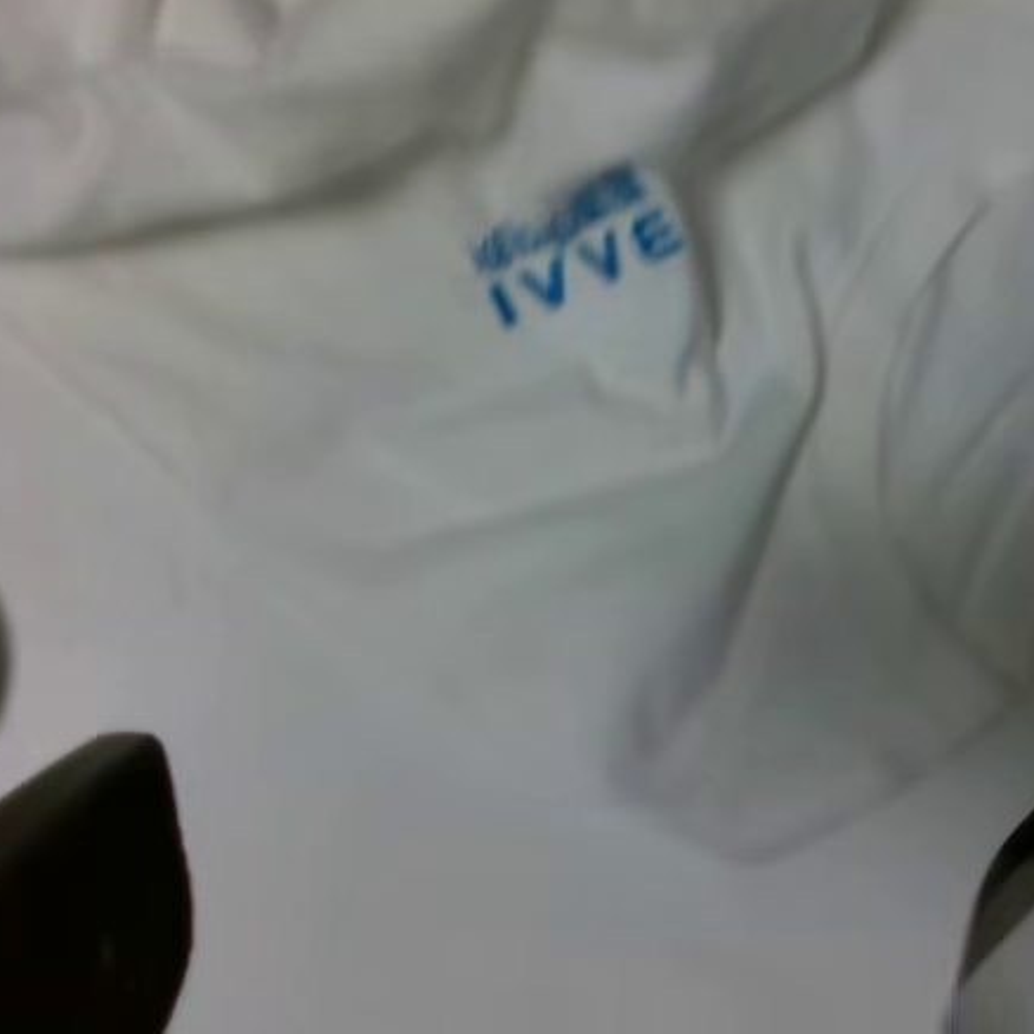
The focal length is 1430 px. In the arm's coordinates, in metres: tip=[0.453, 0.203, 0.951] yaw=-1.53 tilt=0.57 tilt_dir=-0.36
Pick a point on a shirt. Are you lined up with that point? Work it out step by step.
Shirt: pixel (652, 468)
Going straight down, the gripper lands at: (499, 710)
Gap right in the image ≈ 0.035 m
Gap up in the image ≈ 0.057 m
Image right, in the arm's axes = (cos(yaw), sin(yaw)) = (cos(-1.53), sin(-1.53)) = (0.041, -0.999)
Image up, in the arm's axes = (-sin(yaw), cos(yaw)) = (0.999, 0.041)
Move = gap right · image right + gap up · image up = 0.035 · (0.041, -0.999) + 0.057 · (0.999, 0.041) = (0.058, -0.033) m
Target = tip + move = (0.453, 0.203) + (0.058, -0.033) = (0.511, 0.170) m
Length of the move = √(0.058² + (-0.033)²) = 0.067 m
Lined up (within 0.02 m)? 0.067 ≥ 0.02, so no
